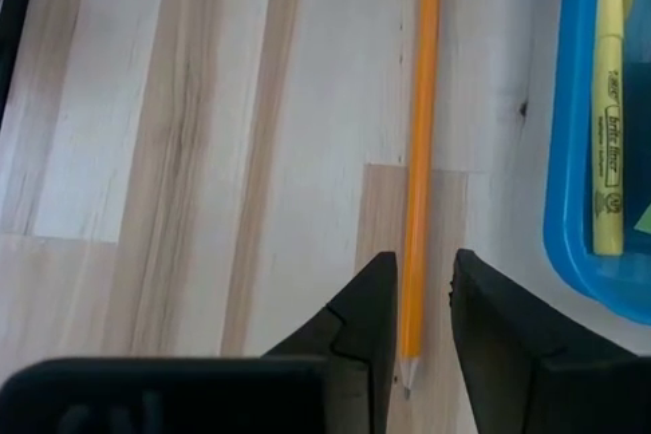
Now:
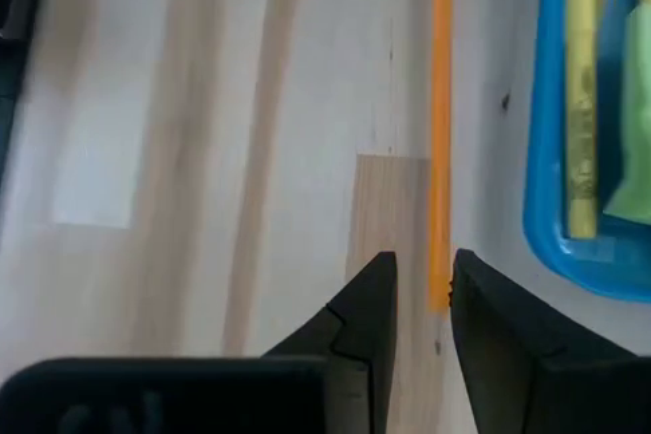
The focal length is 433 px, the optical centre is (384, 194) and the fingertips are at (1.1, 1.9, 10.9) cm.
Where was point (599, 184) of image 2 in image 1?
[626, 198]
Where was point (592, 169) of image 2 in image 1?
[619, 181]
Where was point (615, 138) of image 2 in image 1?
[646, 147]
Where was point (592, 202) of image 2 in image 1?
[619, 217]
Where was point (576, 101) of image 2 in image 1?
[602, 107]
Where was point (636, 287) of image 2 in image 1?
out of view
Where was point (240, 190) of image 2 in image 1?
[238, 200]
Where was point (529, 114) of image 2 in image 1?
[552, 119]
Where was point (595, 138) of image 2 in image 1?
[622, 148]
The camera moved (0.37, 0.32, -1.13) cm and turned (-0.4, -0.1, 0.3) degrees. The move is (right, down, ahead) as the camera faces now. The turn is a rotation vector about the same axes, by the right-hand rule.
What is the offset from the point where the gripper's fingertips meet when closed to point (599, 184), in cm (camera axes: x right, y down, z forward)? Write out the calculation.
Same point in image 1: (626, 198)
Lens distortion: small
Corrected for the turn = (626, 198) rotated by (0.4, 0.1, -0.3) degrees = (627, 194)
Shift in x = 627 − 599 = 28 px
Pixels from centre = 627 − 384 = 243 px
Depth = (focal length × move right − pixels from centre × move ahead) / shift = (433 × 0.37 − 243 × (-1.13)) / 28 = (160.21 − (-274.59)) / 28 = 434.8 / 28 = 15.5 cm
Right of the camera = (x − centre x) × depth / focal length = (599 − 384) × 15.5 / 433 = 7.7 cm
Down from the camera = (y − centre y) × depth / focal length = (184 − 194) × 15.5 / 433 = -0.4 cm
Offset = (right, down, depth) − fingertips = (7.7, -0.4, 15.5) − (1.1, 1.9, 10.9) = (6.6, -2.3, 4.6) cm
Is that point where the fingertips would close? no
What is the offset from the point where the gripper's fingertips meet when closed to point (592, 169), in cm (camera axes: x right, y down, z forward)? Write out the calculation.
Same point in image 1: (619, 181)
Lens distortion: small
Corrected for the turn = (619, 181) rotated by (0.4, 0.1, -0.3) degrees = (620, 177)
Shift in x = 620 − 592 = 28 px
Pixels from centre = 620 − 384 = 236 px
Depth = (focal length × move right − pixels from centre × move ahead) / shift = (433 × 0.37 − 236 × (-1.13)) / 28 = (160.21 − (-266.68)) / 28 = 426.89 / 28 = 15.2 cm
Right of the camera = (x − centre x) × depth / focal length = (592 − 384) × 15.2 / 433 = 7.3 cm
Down from the camera = (y − centre y) × depth / focal length = (169 − 194) × 15.2 / 433 = -0.9 cm
Offset = (right, down, depth) − fingertips = (7.3, -0.9, 15.2) − (1.1, 1.9, 10.9) = (6.2, -2.8, 4.3) cm
Is that point where the fingertips would close? no
